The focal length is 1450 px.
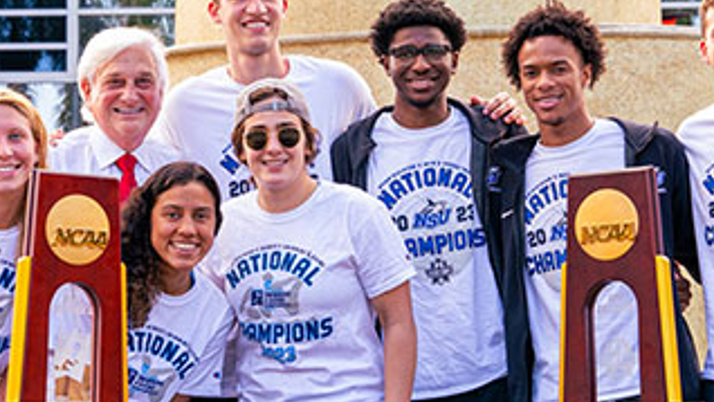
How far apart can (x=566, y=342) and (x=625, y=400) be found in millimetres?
885

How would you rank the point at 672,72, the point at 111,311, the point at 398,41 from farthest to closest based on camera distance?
the point at 672,72 > the point at 398,41 > the point at 111,311

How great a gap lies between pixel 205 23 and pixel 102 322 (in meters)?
6.26

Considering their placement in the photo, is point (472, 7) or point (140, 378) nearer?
point (140, 378)

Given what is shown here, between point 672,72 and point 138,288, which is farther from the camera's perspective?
point 672,72

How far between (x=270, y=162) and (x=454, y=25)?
1057 millimetres

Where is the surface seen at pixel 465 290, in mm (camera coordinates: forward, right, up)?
(4446, 334, -276)

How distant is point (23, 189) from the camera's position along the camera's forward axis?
4.18m

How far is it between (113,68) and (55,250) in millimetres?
1729

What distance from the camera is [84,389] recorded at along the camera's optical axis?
321cm

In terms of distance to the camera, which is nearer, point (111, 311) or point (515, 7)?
point (111, 311)

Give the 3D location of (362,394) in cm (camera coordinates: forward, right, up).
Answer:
(390, 2, -52)

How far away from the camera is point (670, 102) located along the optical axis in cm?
828

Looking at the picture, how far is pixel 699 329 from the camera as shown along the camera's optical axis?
24.9 ft

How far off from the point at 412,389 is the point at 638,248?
1.16m

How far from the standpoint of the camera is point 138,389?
13.1 feet

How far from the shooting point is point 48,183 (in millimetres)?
3040

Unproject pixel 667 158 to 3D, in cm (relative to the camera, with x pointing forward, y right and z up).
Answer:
(440, 94, 13)

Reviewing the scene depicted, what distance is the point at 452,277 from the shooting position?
447 centimetres

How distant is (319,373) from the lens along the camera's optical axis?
3.89 meters

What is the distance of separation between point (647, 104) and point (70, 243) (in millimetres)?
5732

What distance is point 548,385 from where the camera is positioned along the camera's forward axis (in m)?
4.14

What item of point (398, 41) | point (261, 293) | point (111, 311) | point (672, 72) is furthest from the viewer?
point (672, 72)
